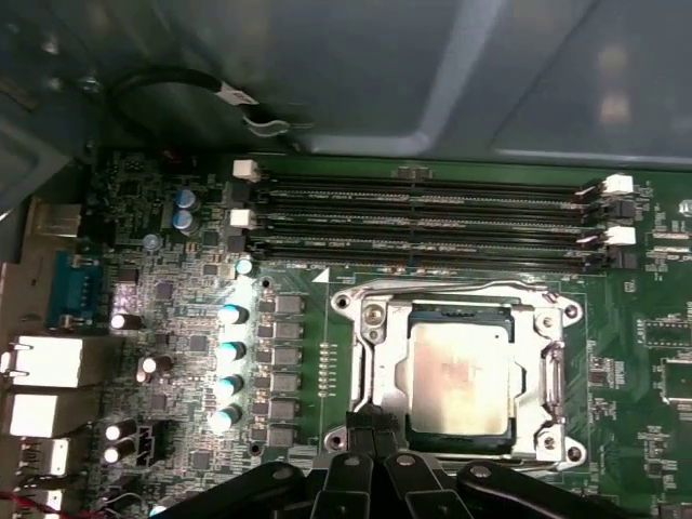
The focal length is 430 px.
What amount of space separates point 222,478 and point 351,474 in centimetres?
9.1

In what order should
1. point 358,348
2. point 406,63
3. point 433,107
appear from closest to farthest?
point 406,63 < point 433,107 < point 358,348

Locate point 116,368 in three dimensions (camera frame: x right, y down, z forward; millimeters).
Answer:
(-94, 42, 173)

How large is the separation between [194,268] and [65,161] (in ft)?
0.20

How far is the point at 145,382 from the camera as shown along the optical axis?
0.17 m

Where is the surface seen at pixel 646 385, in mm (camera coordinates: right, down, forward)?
(122, 49, 172)

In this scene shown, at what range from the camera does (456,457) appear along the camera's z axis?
0.16 meters

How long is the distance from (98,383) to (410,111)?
0.16 meters

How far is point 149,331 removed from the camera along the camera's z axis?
0.579 feet

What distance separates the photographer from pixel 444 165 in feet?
0.60

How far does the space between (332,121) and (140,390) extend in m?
0.13

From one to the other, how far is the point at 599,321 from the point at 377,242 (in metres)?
0.10

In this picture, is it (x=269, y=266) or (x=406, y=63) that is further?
(x=269, y=266)

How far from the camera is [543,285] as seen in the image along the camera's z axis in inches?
6.80

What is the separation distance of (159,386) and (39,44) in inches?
4.89

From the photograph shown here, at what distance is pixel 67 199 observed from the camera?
0.17m

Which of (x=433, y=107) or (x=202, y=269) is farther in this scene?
(x=202, y=269)

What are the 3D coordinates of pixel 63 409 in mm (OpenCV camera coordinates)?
(-100, 51, 150)

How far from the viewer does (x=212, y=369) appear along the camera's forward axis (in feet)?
0.57

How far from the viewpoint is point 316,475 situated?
10.5 cm

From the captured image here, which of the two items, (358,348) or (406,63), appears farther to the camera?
(358,348)

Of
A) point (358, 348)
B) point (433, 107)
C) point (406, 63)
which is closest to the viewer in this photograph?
point (406, 63)

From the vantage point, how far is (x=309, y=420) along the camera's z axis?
0.561 feet
